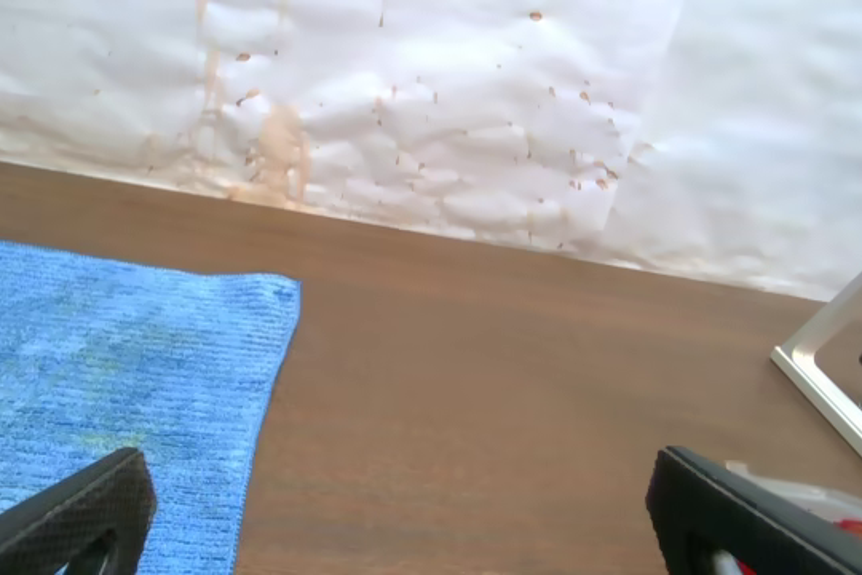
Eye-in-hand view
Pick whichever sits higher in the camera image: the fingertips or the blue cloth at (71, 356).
the blue cloth at (71, 356)
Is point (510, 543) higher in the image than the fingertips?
no
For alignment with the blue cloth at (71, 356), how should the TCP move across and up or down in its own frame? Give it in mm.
left 224; down 119
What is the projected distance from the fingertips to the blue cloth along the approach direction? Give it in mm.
200
